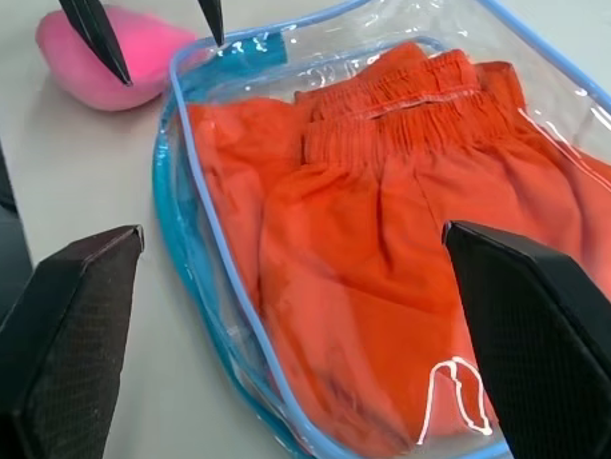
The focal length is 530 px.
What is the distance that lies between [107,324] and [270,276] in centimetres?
12.9

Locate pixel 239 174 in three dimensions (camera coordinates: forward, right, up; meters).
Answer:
(0.242, -0.031, 0.026)

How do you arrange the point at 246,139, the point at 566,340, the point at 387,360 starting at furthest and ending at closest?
the point at 246,139
the point at 387,360
the point at 566,340

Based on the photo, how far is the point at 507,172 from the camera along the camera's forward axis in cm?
24.1

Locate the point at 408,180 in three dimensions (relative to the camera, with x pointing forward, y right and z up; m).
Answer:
(0.239, 0.046, 0.022)

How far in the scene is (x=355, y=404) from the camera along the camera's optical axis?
177mm

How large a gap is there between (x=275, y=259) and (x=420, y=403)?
0.247 ft

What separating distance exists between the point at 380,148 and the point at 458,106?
1.90 inches

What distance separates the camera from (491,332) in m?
0.087

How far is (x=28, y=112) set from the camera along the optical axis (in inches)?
12.78

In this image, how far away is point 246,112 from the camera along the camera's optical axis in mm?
268

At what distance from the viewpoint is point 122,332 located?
0.087m

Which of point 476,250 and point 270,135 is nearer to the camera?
point 476,250

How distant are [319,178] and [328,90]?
0.073m

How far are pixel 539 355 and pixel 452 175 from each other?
0.176 metres

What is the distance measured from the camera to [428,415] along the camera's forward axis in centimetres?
17.4

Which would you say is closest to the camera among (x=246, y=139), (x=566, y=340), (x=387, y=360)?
(x=566, y=340)

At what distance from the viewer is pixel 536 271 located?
0.240ft

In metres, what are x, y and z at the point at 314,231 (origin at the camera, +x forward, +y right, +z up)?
(0.224, 0.003, -0.001)

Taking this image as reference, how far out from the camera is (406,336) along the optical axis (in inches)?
7.53

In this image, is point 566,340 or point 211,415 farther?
point 211,415
